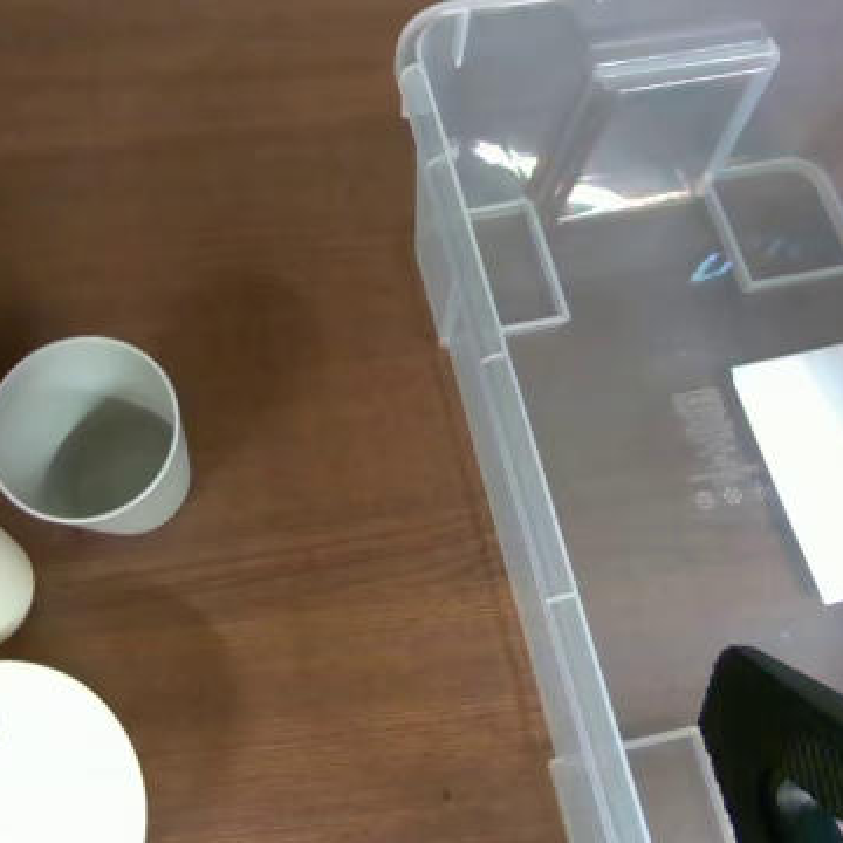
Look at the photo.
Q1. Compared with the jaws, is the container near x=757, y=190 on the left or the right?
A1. right

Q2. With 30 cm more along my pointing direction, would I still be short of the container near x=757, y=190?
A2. yes

